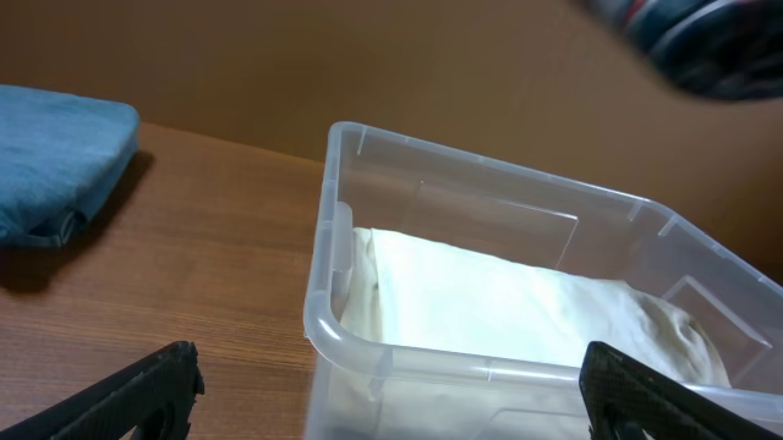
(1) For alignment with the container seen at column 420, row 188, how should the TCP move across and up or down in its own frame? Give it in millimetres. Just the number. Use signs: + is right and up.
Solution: (26, -77)
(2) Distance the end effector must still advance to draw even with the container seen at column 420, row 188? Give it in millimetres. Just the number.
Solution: 307
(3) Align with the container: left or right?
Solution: right
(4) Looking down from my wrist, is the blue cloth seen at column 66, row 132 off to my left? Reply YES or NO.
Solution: YES
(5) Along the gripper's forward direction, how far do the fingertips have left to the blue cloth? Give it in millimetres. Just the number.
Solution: 308
